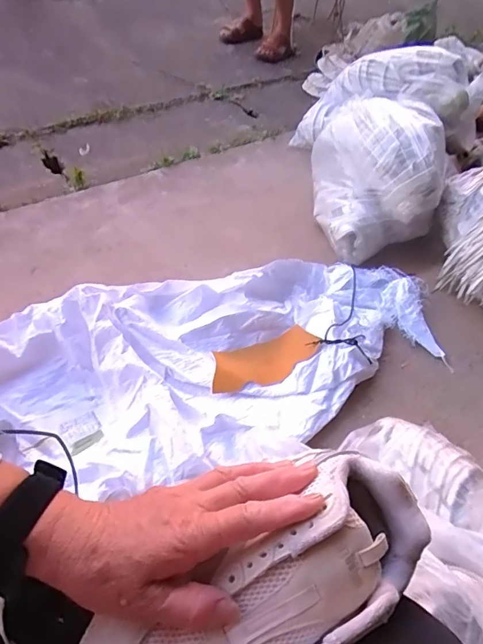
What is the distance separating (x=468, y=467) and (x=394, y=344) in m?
0.363

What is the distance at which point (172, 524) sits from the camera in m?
0.267

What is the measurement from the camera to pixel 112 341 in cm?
87.1

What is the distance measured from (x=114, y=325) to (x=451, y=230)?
0.847 meters

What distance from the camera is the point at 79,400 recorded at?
0.859 meters

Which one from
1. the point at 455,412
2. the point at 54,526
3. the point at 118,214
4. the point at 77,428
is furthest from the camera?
the point at 118,214

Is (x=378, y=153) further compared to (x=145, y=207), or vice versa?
(x=145, y=207)

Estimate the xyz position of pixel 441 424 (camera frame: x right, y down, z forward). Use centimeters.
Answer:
(39.7, 20.4, 88.1)

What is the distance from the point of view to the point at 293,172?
1525 millimetres

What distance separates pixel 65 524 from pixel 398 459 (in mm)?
570

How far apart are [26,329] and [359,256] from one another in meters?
0.813

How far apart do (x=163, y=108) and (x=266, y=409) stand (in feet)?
4.892

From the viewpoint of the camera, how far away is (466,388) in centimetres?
94.3

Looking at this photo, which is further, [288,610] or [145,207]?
[145,207]

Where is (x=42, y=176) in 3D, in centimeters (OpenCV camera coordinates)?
(-63.4, -46.2, 140.9)

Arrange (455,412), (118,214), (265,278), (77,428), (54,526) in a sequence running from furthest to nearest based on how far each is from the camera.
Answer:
(118,214) > (265,278) > (455,412) > (77,428) > (54,526)

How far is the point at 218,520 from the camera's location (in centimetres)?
27.0

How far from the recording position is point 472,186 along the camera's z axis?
3.636 ft

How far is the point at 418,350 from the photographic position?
992 millimetres

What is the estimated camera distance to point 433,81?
1.297 metres

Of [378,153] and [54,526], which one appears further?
[378,153]

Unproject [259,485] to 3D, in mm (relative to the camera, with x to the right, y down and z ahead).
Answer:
(12, 110, 298)

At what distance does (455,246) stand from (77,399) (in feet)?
3.032
